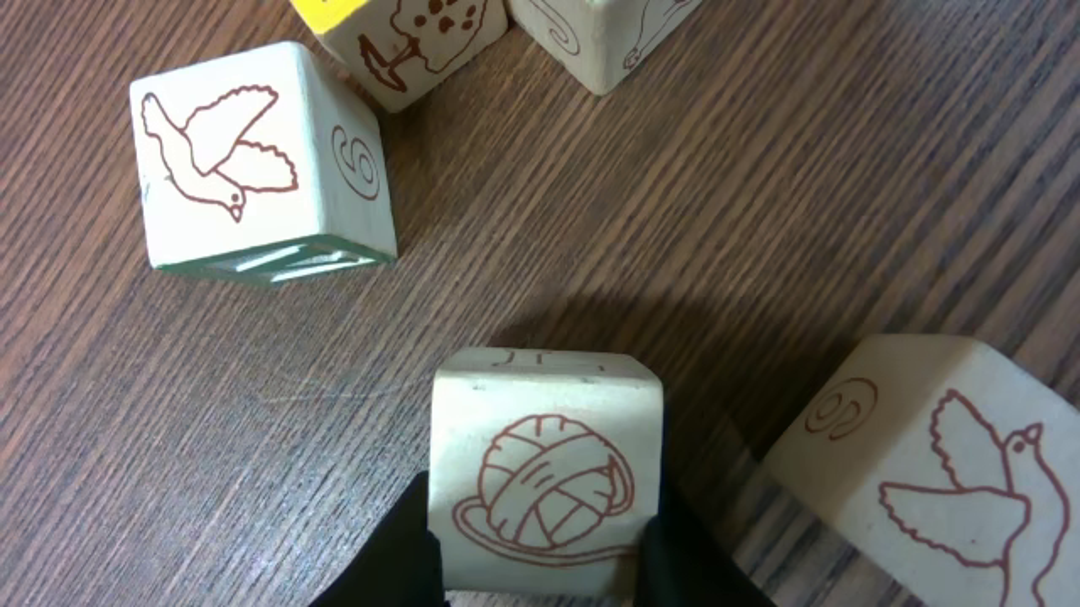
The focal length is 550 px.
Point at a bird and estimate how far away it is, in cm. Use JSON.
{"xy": [1006, 491], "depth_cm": 6.6}
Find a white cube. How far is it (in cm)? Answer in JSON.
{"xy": [257, 135], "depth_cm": 8.1}
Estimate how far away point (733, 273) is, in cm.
10.0
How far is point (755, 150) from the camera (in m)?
0.101
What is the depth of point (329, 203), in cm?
8.2
